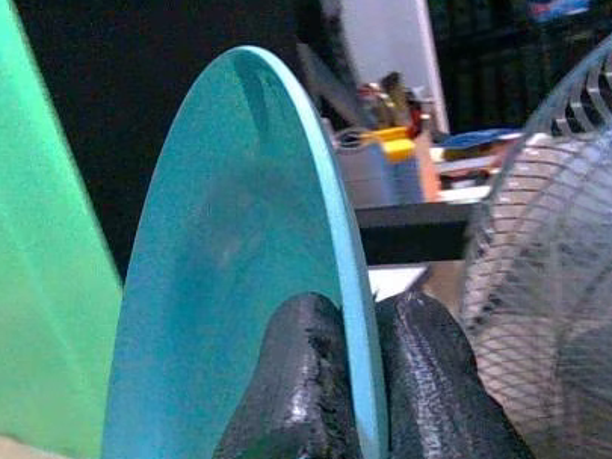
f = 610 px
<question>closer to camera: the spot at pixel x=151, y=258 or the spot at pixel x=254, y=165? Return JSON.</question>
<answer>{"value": "spot at pixel x=254, y=165"}</answer>
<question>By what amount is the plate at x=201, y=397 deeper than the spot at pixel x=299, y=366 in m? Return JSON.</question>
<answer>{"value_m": 0.139}</answer>
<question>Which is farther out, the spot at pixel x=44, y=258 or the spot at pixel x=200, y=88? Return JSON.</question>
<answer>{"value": "spot at pixel x=44, y=258"}</answer>
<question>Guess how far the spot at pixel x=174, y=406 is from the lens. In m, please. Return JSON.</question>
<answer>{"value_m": 0.218}</answer>
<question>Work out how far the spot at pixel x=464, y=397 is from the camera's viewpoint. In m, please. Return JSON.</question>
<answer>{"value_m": 0.067}</answer>
